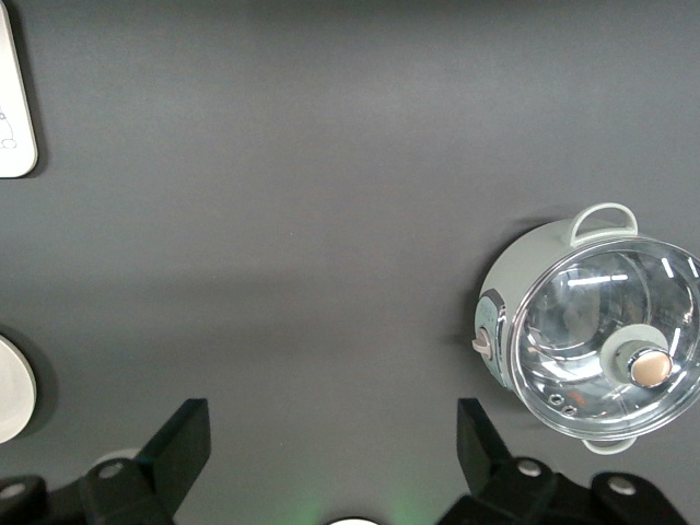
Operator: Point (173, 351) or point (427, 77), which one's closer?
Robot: Point (427, 77).
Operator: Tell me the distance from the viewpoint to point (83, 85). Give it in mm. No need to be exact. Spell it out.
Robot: Five hundred twenty-two millimetres.
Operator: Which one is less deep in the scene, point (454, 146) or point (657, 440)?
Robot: Point (454, 146).
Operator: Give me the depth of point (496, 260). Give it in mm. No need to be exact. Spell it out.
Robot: Five hundred seventy-nine millimetres.
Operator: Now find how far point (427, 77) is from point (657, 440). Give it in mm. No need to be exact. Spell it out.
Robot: Six hundred forty-eight millimetres.
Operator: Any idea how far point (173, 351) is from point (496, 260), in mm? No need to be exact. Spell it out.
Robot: Four hundred seventy-six millimetres.
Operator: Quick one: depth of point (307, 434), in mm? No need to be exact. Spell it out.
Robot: Six hundred forty-six millimetres.
